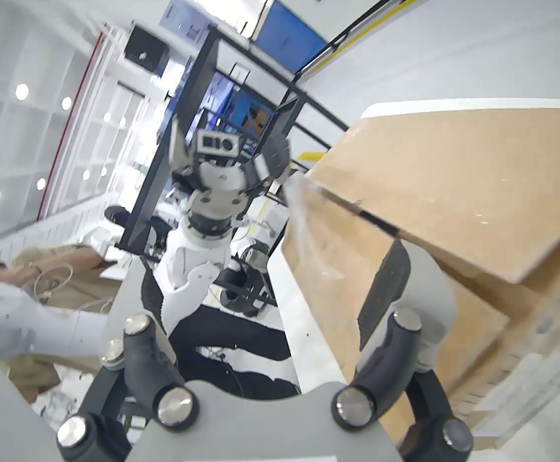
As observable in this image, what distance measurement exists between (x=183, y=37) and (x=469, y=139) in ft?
13.97

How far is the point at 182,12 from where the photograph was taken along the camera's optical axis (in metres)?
3.08

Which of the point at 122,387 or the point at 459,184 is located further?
the point at 459,184

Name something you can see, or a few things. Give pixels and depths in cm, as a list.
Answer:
- box [455,182]: 16.7 cm

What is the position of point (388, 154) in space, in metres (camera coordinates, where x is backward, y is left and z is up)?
(-0.249, -0.113, 0.078)

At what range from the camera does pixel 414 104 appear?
51.8 cm

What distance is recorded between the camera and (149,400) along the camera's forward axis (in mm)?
59

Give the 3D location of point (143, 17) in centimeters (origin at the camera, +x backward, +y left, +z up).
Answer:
(-306.3, 186.7, 290.9)

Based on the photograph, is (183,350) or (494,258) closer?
(494,258)

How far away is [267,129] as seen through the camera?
104.6 cm

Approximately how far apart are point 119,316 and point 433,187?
208 millimetres

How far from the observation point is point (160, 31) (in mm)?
3161

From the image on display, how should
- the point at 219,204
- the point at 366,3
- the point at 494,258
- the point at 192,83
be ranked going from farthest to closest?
the point at 366,3, the point at 192,83, the point at 219,204, the point at 494,258

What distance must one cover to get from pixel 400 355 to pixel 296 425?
34mm

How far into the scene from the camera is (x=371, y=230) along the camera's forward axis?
0.729ft

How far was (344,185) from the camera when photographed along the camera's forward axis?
0.28 metres

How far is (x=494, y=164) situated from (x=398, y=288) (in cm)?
13.7

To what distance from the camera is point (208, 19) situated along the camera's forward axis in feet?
10.32
